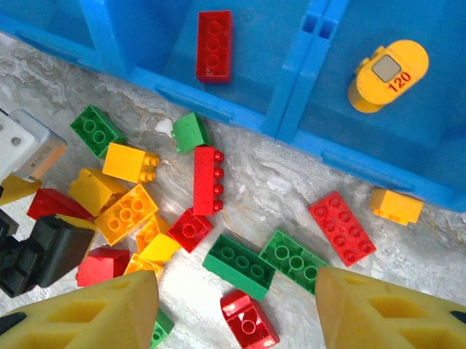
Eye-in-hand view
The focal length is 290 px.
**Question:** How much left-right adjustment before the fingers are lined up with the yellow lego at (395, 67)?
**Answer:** 13.7 cm right.

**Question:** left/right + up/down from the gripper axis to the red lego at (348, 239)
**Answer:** Move 10.4 cm right and 9.2 cm down.

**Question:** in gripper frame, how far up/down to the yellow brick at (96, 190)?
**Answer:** Shift 6.0 cm down.

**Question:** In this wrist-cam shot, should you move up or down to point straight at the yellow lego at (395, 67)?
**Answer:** Go up.

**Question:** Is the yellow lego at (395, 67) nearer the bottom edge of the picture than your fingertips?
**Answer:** No.

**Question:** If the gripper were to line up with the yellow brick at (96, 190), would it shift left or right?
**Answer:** I'd say left.

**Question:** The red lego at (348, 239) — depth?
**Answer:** Its depth is about 25.8 cm.

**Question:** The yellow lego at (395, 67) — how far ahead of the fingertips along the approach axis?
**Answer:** 18.6 cm or so.

